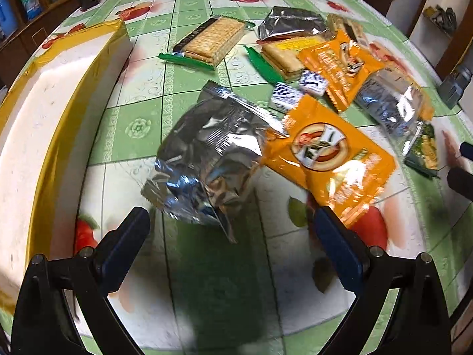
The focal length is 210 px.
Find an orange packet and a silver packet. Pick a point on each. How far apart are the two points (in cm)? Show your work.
Orange packet: pixel (326, 155), depth ≈ 12.2 cm
Silver packet: pixel (208, 160), depth ≈ 11.3 cm
Difference in the image plane ≈ 7.4 cm
Depth difference = 12.2 - 11.3 = 0.9 cm
Total distance = √(difference in the image plane² + depth difference²) = √(7.4² + 0.9²) = 7.5 cm
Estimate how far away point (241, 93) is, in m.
0.172
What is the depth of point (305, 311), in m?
0.090
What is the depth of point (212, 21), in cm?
20.3
